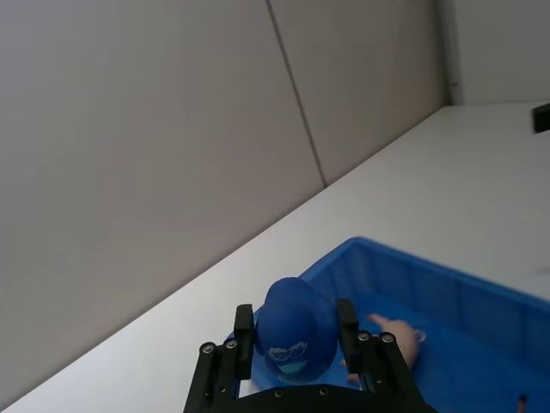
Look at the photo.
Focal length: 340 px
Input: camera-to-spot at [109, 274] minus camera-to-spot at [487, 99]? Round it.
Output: -0.40 metres
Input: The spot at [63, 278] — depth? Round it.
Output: 0.44 metres
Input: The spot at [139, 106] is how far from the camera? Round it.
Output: 0.47 metres
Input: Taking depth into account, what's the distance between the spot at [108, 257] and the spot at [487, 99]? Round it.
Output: 0.96 metres
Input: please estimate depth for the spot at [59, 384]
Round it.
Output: 0.43 metres
